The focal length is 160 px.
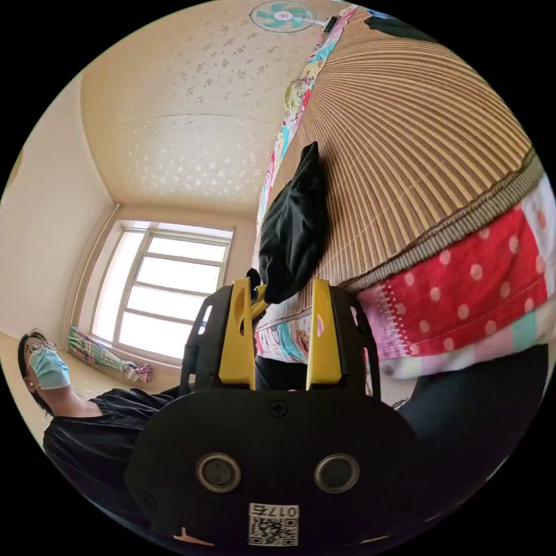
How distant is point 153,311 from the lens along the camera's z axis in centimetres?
164.0

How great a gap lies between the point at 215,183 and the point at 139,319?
6.257 feet

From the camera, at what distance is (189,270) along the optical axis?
1.953 meters

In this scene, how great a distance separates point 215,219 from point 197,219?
0.248 meters

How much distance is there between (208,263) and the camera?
6.709ft

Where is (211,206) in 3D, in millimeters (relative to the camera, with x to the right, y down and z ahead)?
(-915, -1077, 1984)

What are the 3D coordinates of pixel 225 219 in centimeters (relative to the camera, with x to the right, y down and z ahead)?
(-72.9, -90.1, 208.4)

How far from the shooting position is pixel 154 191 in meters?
1.644

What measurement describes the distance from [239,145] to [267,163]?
34.1 cm

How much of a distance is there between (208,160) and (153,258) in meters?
1.482

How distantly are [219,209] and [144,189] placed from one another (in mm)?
1169

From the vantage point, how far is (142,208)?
182.3 cm

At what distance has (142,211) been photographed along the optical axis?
1811 millimetres

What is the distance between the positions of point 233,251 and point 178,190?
114.5 cm

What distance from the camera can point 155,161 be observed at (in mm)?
1227

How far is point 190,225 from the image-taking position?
194.4 cm

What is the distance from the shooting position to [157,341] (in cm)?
152.8

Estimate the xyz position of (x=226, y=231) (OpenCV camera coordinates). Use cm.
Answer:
(-68.5, -72.0, 206.1)
